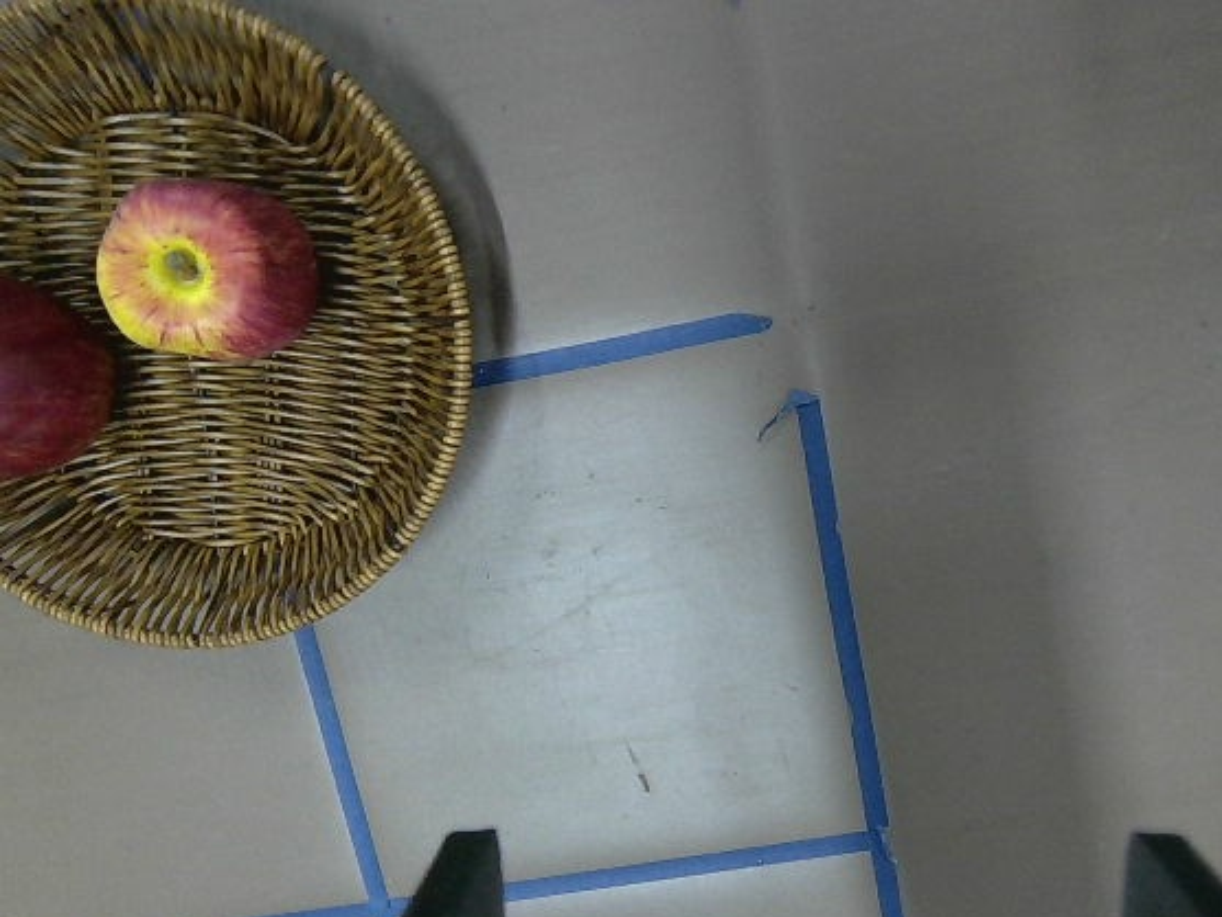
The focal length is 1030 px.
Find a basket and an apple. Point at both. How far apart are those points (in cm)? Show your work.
Basket: at (246, 494), depth: about 43.9 cm
Apple: at (207, 264), depth: about 35.6 cm
Gap across the image: about 8.2 cm
Depth gap = 43.9 - 35.6 = 8.3 cm
Distance = sqrt(gap across the image^2 + depth gap^2) = sqrt(8.2^2 + 8.3^2) = 11.7 cm
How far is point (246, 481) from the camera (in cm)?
43.8
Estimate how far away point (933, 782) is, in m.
0.464
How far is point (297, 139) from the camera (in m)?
0.405
